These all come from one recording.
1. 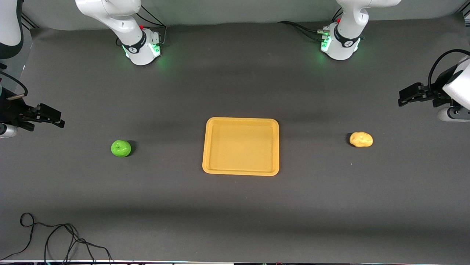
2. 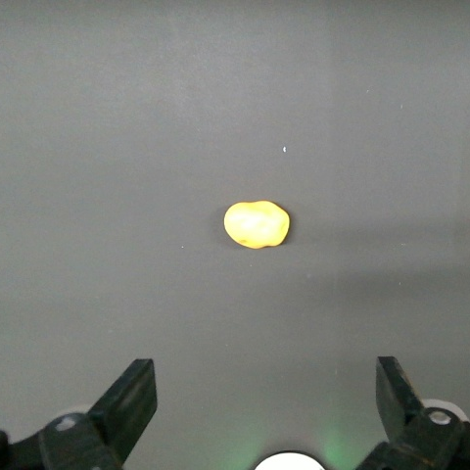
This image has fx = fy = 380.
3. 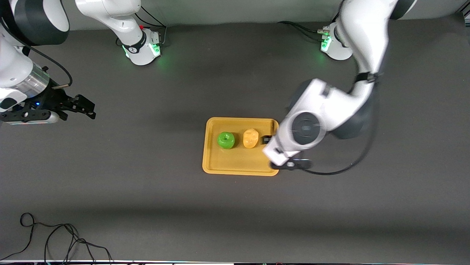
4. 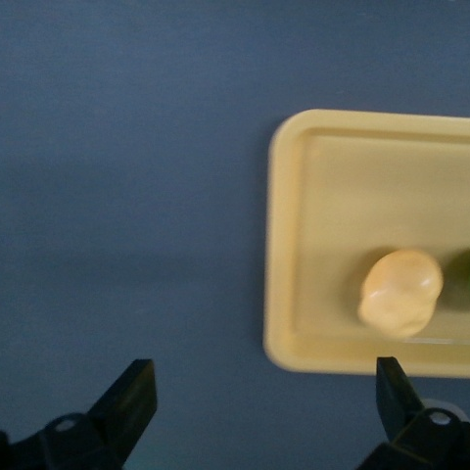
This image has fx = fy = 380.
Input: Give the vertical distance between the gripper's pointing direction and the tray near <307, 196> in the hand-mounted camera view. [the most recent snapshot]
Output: up by 0.085 meters
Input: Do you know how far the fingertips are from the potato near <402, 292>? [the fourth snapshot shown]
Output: 0.217 meters
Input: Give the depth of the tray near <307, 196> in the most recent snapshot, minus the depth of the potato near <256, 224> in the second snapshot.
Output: -0.173 meters
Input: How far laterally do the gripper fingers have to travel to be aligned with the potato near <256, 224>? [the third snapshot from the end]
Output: left by 0.038 meters
